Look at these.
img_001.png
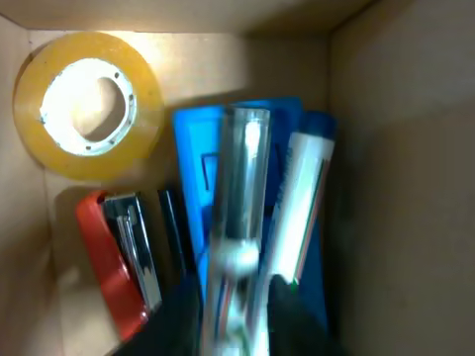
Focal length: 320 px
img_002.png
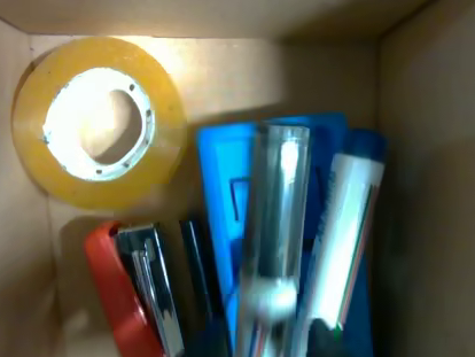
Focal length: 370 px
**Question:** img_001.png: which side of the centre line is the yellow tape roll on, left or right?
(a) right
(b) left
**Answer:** b

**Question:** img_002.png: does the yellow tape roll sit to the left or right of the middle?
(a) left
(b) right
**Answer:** a

